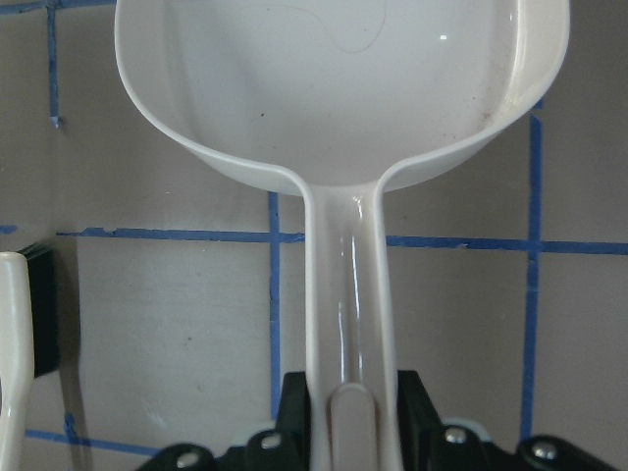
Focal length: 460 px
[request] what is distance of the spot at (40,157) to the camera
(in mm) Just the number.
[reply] 480
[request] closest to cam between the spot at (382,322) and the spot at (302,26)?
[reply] spot at (382,322)
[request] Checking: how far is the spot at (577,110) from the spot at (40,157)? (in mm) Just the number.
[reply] 516
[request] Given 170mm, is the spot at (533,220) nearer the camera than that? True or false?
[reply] false
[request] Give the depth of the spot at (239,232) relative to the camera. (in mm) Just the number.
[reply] 440
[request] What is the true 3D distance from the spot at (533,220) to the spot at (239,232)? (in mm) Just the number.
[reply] 263
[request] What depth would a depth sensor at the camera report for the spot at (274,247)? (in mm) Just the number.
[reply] 435
